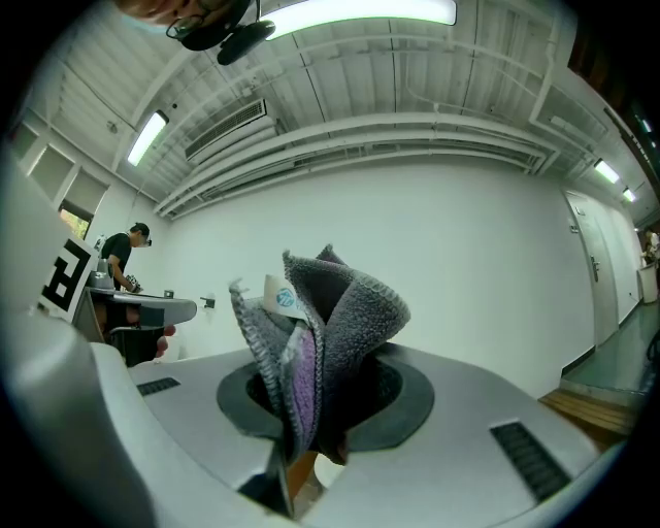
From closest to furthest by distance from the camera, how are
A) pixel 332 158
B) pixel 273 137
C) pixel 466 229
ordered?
pixel 466 229
pixel 273 137
pixel 332 158

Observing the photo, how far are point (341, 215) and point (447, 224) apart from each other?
0.903 meters

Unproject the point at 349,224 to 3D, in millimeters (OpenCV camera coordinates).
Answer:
(157, -317, 1310)

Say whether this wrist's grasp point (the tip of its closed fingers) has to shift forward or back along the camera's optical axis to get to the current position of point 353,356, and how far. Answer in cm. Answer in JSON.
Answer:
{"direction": "back", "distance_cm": 3.8}

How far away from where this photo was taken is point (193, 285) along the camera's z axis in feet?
5.304

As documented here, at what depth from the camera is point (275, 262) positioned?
4.520 feet

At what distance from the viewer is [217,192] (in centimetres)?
192.3

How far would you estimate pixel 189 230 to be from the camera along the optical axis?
2.078 metres

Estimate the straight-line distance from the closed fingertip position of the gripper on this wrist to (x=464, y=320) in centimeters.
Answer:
124.0

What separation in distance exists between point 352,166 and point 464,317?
5.666 ft

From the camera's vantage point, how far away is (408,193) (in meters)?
1.258

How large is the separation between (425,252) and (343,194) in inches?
35.59

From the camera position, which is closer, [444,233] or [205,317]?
[444,233]

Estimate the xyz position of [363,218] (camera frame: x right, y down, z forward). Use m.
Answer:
(0.281, -0.371, 1.296)

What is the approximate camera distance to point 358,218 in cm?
130.7

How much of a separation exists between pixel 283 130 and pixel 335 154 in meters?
0.617

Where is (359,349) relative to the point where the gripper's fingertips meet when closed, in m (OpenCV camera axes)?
(0.021, -0.011, -0.038)

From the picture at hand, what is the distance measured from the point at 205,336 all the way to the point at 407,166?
2797mm

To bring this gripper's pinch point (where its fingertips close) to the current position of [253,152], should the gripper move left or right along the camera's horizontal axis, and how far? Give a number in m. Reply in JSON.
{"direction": "left", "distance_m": 0.781}

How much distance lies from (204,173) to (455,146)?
284.6cm

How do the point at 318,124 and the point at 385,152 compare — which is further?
the point at 385,152

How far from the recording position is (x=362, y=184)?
1.421 m

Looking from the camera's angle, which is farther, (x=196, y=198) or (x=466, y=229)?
(x=196, y=198)

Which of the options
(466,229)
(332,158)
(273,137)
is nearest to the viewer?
(466,229)

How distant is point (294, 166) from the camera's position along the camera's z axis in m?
1.625

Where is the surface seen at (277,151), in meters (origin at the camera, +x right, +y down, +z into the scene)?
(-0.559, -1.163, 1.394)

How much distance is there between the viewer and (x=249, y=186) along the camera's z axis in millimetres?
1767
